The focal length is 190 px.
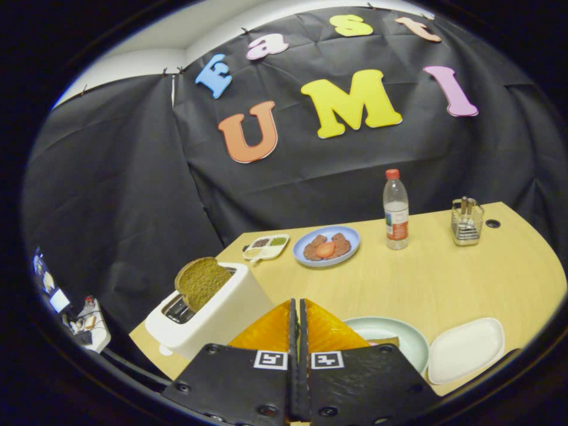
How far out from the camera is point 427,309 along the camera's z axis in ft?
0.74

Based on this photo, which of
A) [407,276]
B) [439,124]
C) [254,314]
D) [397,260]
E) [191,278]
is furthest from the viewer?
[439,124]

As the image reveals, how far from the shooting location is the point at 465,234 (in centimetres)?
31.8

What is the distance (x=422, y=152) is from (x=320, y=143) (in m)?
0.44

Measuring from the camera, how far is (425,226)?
1.595ft

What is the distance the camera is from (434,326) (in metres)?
0.18

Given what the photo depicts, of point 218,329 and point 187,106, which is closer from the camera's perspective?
point 218,329

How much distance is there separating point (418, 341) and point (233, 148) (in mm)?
1061

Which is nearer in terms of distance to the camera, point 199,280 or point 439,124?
point 199,280

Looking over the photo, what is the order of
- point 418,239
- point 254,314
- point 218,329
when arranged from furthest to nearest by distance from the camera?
point 418,239 → point 254,314 → point 218,329

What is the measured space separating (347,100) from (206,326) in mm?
895

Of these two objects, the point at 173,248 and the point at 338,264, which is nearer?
the point at 338,264

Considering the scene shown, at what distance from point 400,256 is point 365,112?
63.9 cm

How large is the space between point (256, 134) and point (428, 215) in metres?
0.84

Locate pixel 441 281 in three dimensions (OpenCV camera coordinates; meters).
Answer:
(0.322, 0.166, 0.269)

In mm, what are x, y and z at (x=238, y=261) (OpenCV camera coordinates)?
(-170, 201, 668)

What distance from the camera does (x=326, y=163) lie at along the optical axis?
0.77 metres

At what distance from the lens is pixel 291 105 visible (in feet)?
2.37

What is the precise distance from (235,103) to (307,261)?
91.4 cm

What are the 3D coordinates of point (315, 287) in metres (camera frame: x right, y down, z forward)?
(0.070, 0.204, 0.416)

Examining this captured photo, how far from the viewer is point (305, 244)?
61.9 cm

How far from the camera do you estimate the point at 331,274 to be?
446 mm

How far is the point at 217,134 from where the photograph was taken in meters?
0.91
